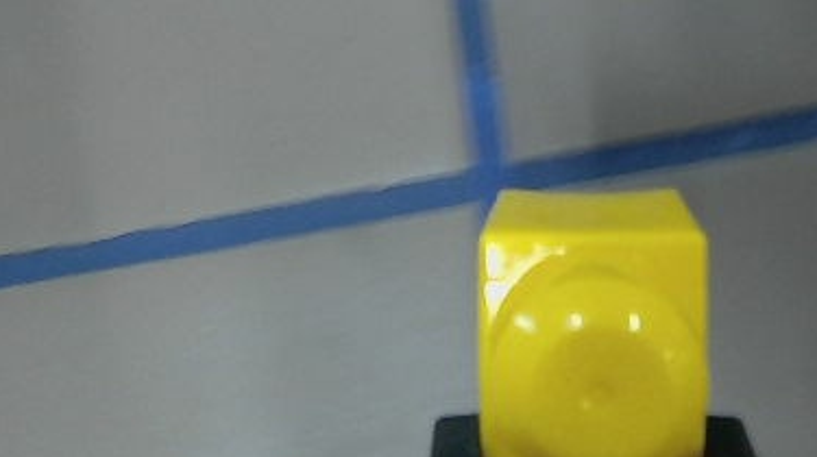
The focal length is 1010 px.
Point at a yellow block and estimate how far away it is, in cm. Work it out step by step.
Position in the image: (593, 277)
Opposite edges: (482, 408), (704, 408)
Size in the image = 704 − 482 = 222 px
Actual size ≈ 2.9 cm
Depth = focal length × actual size / size in the image = 1010 × 2.9 / 222 = 13.2 cm
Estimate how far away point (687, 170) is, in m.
0.297
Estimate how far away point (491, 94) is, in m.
0.302
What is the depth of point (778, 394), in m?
0.289
